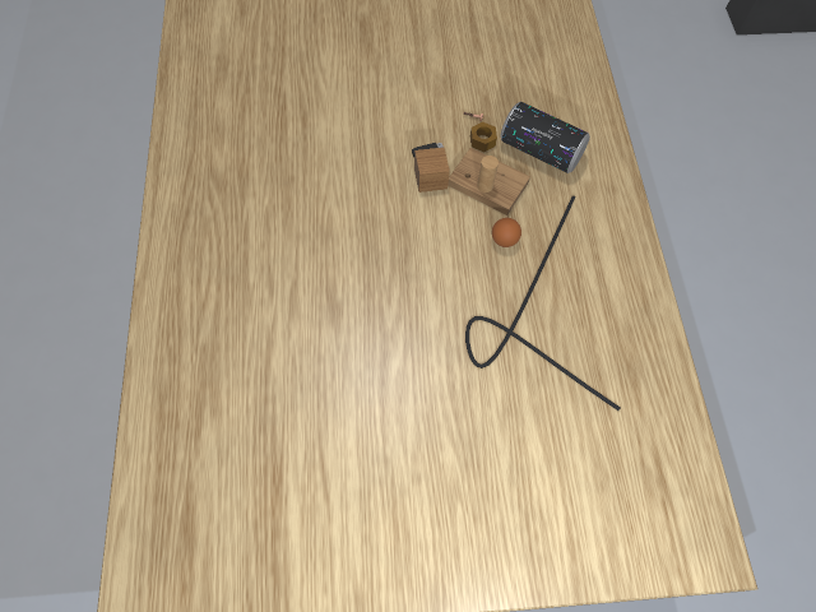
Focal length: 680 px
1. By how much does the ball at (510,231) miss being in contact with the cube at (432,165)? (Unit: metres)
0.101 metres.
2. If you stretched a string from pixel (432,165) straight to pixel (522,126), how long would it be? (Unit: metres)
0.149 metres.
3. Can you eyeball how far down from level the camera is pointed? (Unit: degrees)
64 degrees.
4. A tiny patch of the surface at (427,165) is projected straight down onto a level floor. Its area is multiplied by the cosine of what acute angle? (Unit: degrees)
0 degrees.
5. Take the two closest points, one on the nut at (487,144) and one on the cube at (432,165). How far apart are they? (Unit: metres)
0.060 metres.
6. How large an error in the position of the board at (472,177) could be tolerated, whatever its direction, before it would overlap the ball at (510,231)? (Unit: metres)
0.023 metres.
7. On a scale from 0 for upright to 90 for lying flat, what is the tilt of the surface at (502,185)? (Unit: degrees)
90 degrees.
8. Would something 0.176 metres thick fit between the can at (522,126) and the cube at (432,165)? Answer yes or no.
No.
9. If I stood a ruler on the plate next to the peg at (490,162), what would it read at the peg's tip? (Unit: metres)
0.056 metres.
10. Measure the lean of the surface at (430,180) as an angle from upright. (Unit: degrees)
1 degree.
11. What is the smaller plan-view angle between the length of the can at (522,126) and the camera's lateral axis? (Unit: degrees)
32 degrees.
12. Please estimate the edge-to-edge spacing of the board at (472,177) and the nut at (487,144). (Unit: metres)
0.014 metres.
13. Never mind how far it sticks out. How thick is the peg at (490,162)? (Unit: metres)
0.024 metres.
